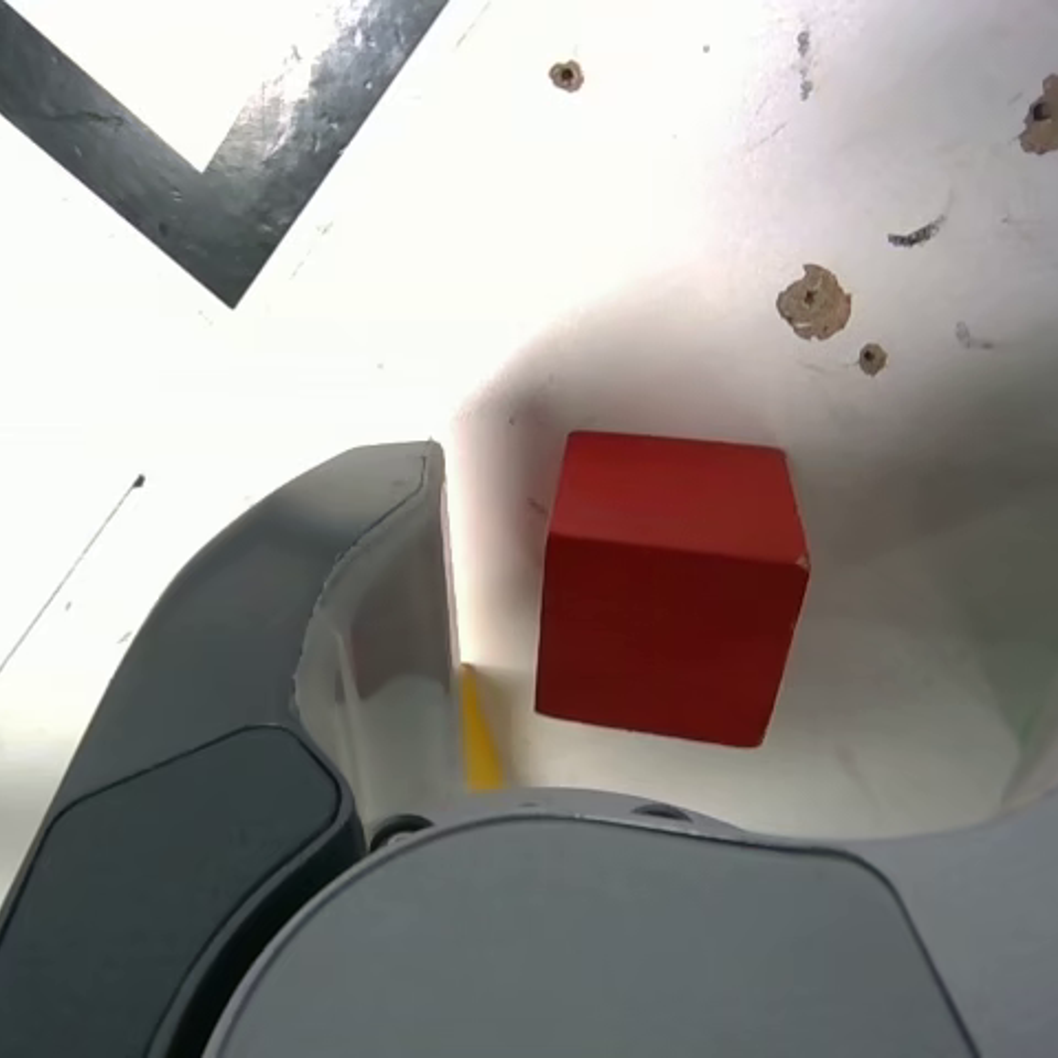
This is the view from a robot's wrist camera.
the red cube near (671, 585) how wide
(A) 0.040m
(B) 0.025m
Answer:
A
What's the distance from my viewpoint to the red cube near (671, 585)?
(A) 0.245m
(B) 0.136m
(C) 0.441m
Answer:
B
